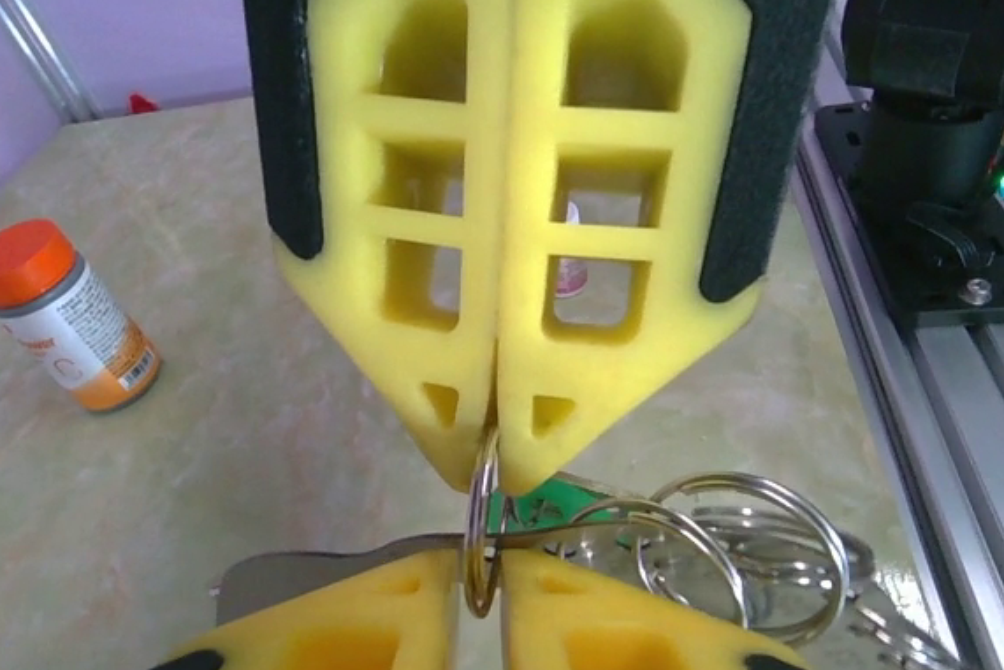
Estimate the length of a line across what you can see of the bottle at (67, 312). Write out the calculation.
Physical size ≈ 5.0 cm
Edges: (28, 347), (101, 283)
Apparent size = sqrt((101 - 28)^2 + (347 - 283)^2) = 97 px
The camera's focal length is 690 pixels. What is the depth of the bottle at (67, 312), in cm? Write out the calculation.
Distance = focal length * physical size / apparent size = 690 * 5.0 / 97 = 35.6 cm
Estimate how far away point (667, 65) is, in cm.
6.5
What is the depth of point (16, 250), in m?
0.352
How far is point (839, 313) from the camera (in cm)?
36.2
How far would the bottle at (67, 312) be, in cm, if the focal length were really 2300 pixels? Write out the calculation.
Distance = focal length * physical size / apparent size = 2300 * 5.0 / 97 = 118.6 cm
